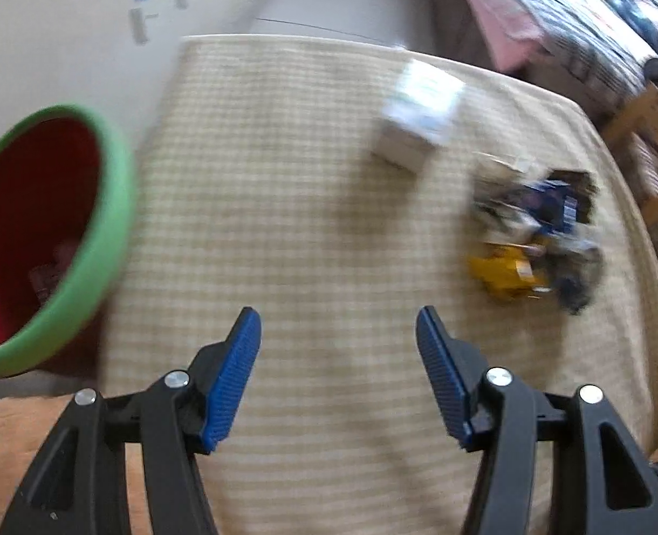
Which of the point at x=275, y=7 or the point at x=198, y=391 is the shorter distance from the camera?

the point at x=198, y=391

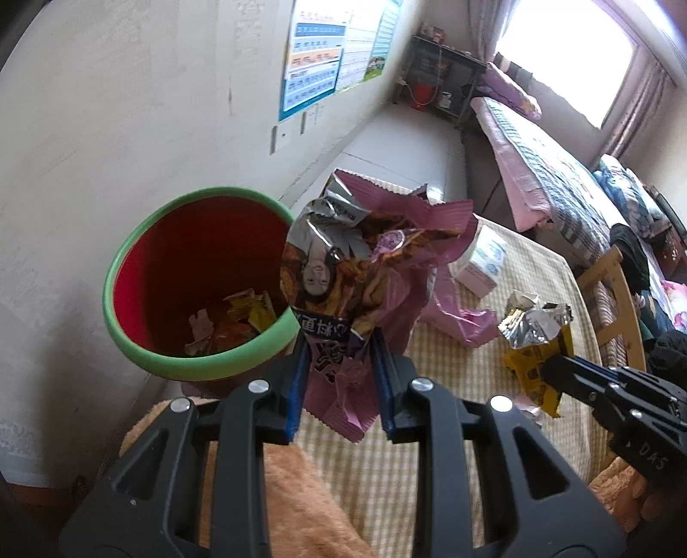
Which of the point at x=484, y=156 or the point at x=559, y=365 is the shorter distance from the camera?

the point at x=559, y=365

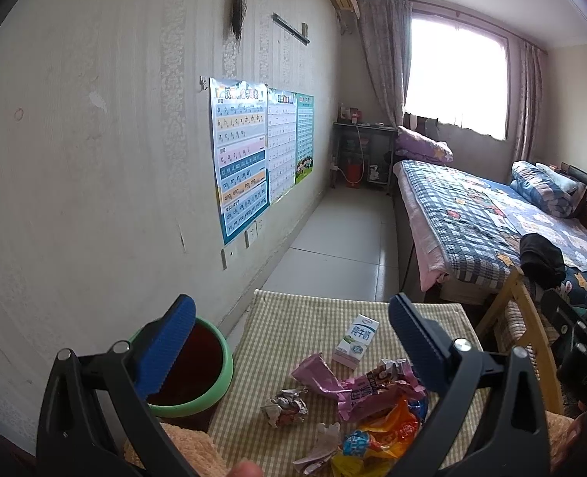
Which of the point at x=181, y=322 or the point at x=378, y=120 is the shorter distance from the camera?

the point at x=181, y=322

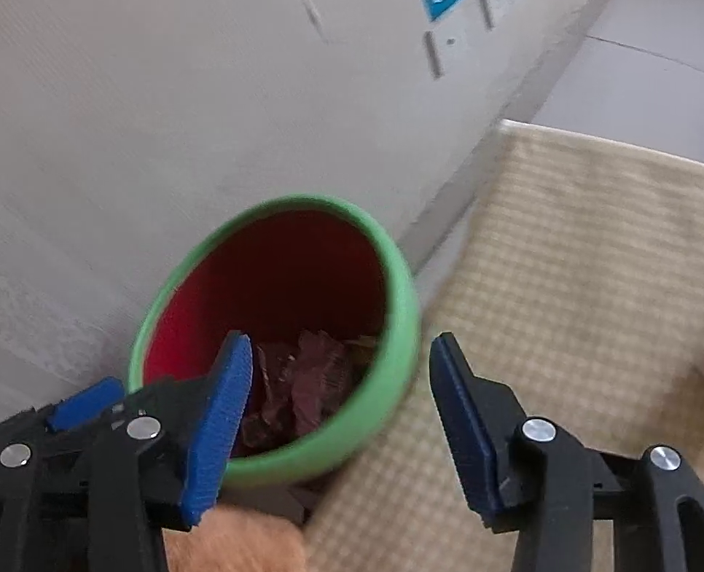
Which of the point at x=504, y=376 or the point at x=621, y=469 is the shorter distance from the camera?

the point at x=621, y=469

